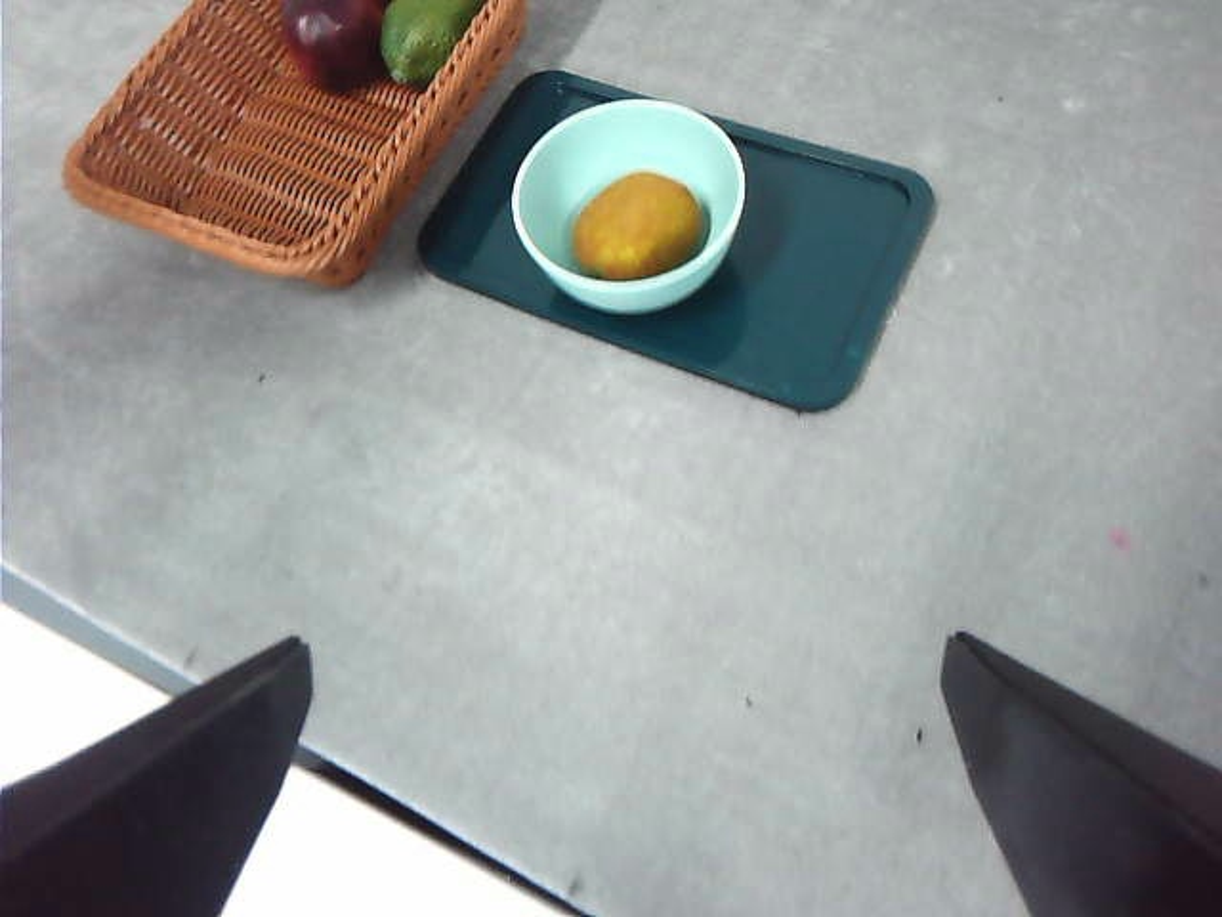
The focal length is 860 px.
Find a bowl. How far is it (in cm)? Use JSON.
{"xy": [608, 142], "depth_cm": 47.5}
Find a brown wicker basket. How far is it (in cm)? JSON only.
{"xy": [214, 151], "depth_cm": 54.6}
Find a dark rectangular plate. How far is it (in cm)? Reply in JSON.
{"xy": [783, 325], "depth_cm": 46.2}
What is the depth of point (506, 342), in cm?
48.2
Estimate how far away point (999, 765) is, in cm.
10.6
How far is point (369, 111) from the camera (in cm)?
54.7
